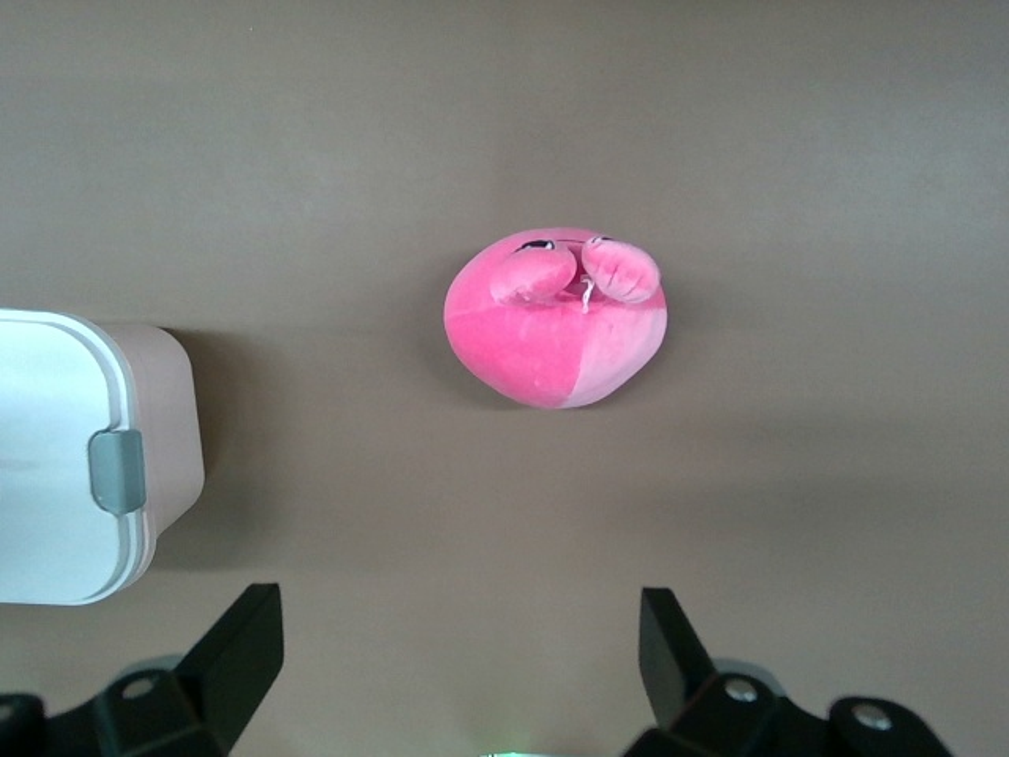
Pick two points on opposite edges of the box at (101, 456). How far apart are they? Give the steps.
Actual span ≈ 21.5 cm
Endpoints: (101, 328), (101, 598)
Span in pixels = 598 − 328 = 270 px
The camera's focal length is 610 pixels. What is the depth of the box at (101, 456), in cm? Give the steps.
Depth = focal length × actual span / span in pixels = 610 × 21.5 / 270 = 48.6 cm
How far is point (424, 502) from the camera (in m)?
0.630
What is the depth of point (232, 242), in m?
0.589
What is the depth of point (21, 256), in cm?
59.9
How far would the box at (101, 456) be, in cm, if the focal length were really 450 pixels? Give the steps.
Depth = focal length × actual span / span in pixels = 450 × 21.5 / 270 = 35.8 cm
